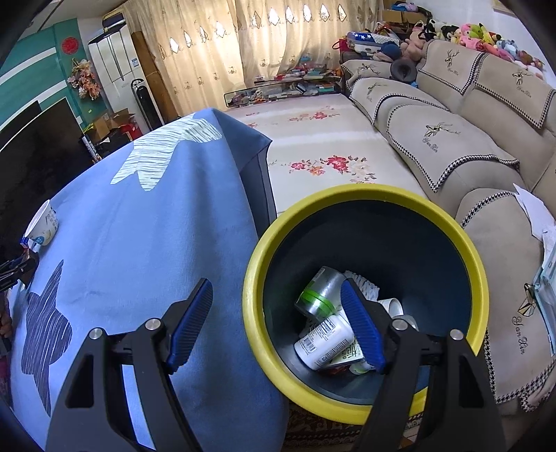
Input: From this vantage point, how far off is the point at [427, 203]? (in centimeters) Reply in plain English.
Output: It's 19.5 cm away.
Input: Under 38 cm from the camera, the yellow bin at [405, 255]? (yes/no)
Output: yes
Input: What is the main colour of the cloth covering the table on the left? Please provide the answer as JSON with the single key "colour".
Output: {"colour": "blue"}
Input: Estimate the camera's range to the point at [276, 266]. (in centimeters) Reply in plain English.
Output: I'd say 21.4 cm.
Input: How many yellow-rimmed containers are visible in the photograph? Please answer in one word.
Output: One
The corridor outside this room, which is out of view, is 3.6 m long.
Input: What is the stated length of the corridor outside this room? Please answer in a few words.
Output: It is 3.6 m.
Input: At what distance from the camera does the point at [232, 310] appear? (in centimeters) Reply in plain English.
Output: 15.7 cm, roughly.
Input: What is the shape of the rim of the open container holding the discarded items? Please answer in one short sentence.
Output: The rim of the container is round.
